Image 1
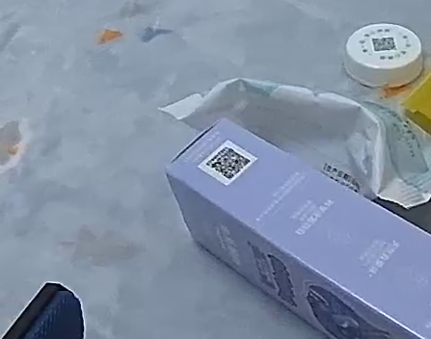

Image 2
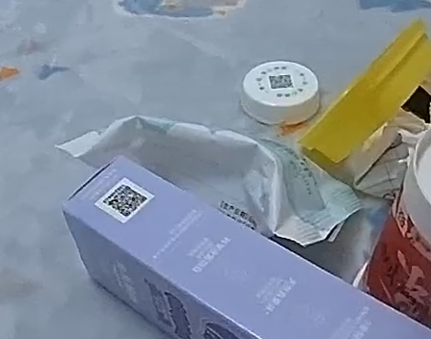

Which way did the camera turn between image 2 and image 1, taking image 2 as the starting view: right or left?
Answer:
Left.
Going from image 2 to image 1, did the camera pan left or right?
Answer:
Left.
